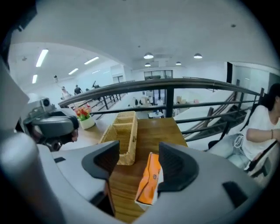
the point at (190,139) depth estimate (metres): 0.774
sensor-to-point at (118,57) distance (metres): 2.920
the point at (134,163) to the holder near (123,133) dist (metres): 0.182
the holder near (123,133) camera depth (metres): 0.381
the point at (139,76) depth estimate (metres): 7.265
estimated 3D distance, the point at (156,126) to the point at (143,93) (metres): 8.293
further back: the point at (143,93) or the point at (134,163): point at (143,93)
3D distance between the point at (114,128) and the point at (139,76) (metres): 8.010
